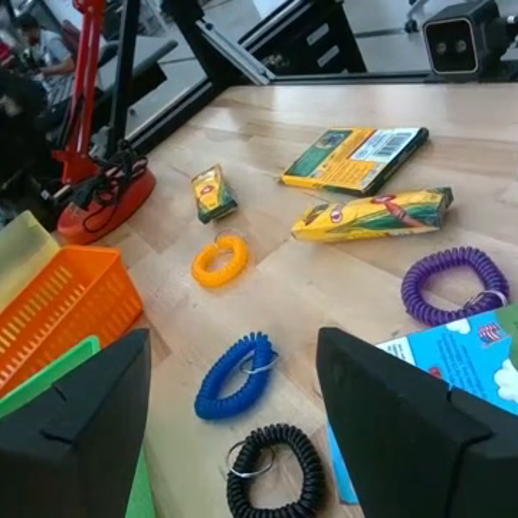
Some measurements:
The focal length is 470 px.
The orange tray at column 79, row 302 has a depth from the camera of 34.8 cm.
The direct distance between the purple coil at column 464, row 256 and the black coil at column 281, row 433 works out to 13.2 cm.
